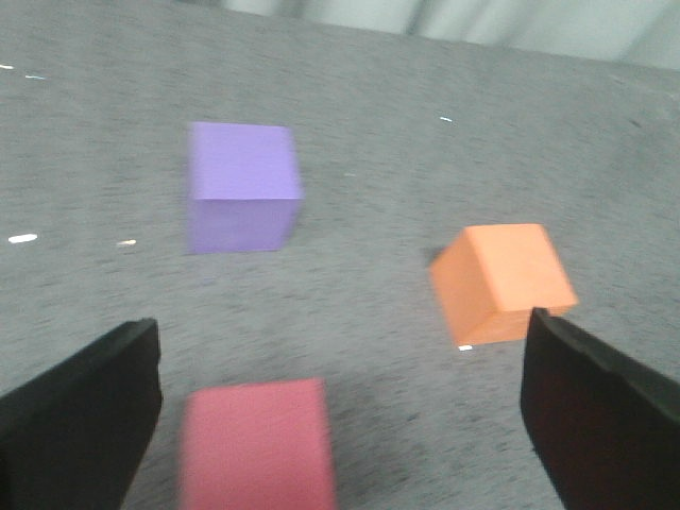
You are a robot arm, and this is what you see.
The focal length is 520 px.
Q: To help someone find the orange cube @ [499, 271], should I tell them to look right of the purple cube @ [247, 196] in the image?
A: yes
Q: Because of the orange cube @ [499, 271], which side of the frame is the safe lane, left or right?
A: left
